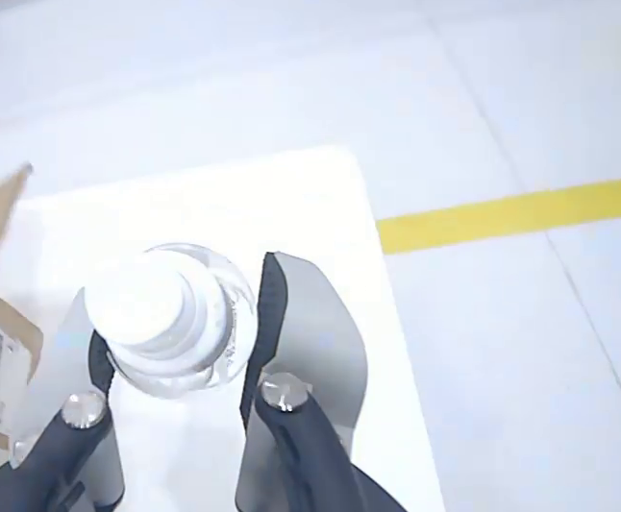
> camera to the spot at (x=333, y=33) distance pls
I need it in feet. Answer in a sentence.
The range from the camera to the spot at (x=333, y=33) is 4.8 feet.
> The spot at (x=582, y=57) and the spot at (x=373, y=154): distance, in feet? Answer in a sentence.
The distance separating the spot at (x=582, y=57) and the spot at (x=373, y=154) is roughly 2.1 feet.
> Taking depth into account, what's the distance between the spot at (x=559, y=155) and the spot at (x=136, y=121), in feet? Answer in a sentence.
Between the spot at (x=559, y=155) and the spot at (x=136, y=121), the distance is 3.6 feet.
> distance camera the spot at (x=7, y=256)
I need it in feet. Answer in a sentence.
The spot at (x=7, y=256) sits 1.4 feet from the camera.
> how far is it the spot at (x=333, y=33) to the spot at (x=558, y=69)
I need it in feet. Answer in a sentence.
The spot at (x=558, y=69) lies at a distance from the spot at (x=333, y=33) of about 2.0 feet.
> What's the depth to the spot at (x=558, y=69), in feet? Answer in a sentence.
Seen from the camera, the spot at (x=558, y=69) lies at a depth of 4.5 feet.
